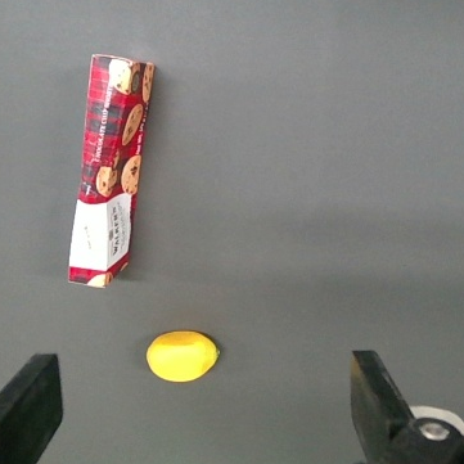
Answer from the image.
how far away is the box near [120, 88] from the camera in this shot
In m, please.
0.468 metres
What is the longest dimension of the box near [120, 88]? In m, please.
0.228 metres
